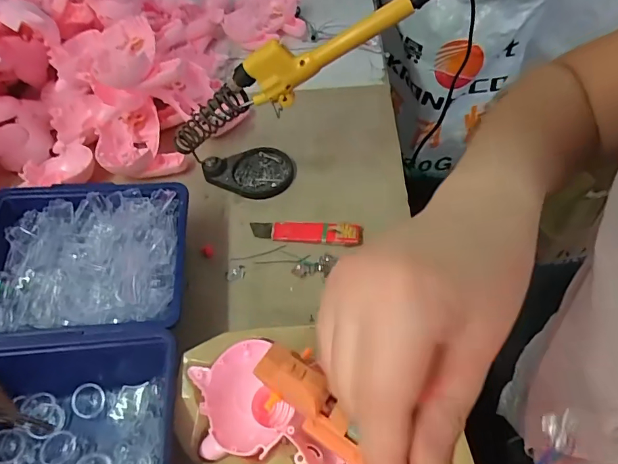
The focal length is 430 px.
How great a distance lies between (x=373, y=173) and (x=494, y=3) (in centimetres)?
39.1

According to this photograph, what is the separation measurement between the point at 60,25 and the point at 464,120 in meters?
0.695

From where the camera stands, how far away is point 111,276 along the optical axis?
34.6 centimetres

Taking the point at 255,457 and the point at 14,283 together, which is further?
the point at 14,283

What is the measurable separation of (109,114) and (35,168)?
4.03 inches

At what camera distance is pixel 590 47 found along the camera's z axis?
30.8 cm

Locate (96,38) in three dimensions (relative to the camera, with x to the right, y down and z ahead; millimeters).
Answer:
(-253, -230, 513)

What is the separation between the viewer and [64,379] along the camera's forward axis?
335 mm

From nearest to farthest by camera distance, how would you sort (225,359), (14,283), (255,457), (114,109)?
(255,457) → (225,359) → (14,283) → (114,109)

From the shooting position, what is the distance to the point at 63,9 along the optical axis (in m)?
0.535

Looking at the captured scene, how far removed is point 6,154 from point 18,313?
0.261 metres

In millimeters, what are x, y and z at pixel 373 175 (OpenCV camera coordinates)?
(69, -60, 461)

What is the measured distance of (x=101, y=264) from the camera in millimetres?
355

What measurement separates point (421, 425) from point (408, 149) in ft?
2.571

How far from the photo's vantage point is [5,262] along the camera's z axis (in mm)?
352

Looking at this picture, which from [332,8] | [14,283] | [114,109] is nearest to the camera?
[14,283]

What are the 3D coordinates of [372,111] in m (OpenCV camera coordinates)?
(0.078, -0.147, 0.527)

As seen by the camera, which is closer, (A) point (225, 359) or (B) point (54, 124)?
(A) point (225, 359)

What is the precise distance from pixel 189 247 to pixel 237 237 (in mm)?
47

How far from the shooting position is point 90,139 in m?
0.494

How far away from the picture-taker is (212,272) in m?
0.398

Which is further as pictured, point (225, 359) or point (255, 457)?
point (225, 359)

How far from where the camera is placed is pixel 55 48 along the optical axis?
50.9 centimetres
